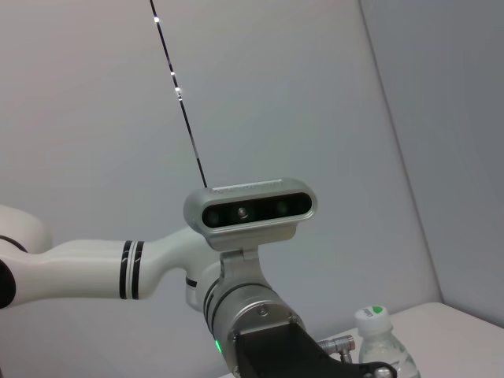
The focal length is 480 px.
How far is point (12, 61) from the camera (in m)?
0.770
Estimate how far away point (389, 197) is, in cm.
89.9
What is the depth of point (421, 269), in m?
0.914
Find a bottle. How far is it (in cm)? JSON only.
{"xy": [382, 346], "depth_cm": 44.8}
